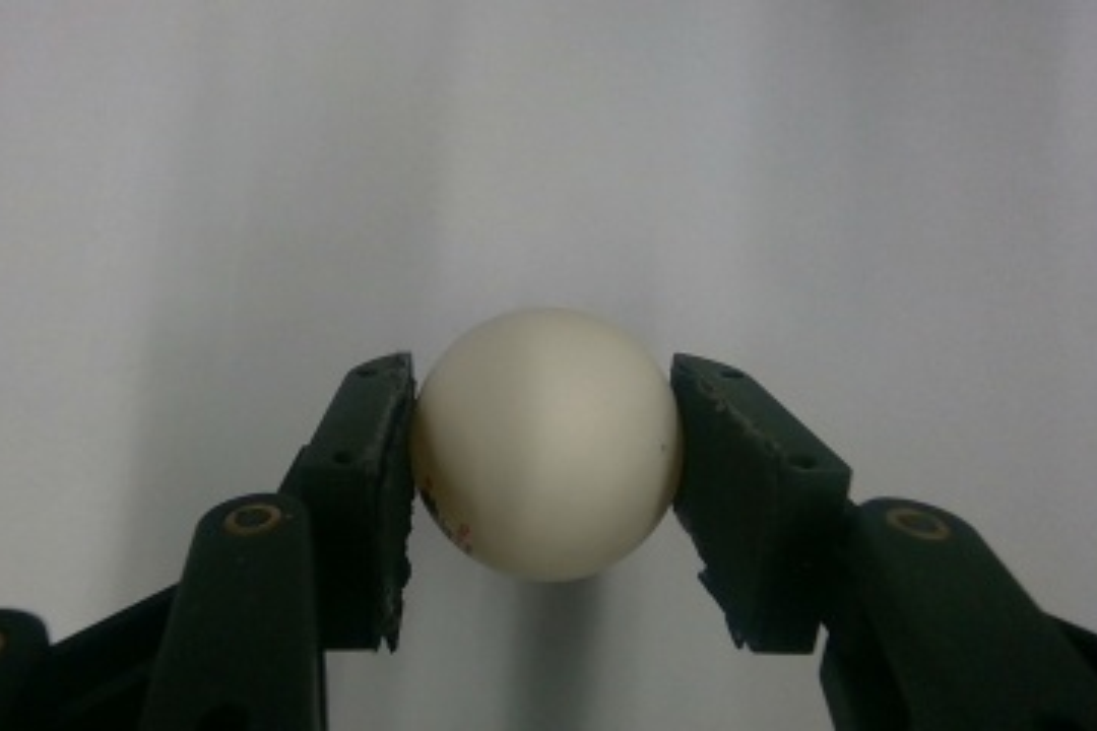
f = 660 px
> I'm curious how wide the white ball is. (in millimetres) No need to be exact. Leave out the unit.
35
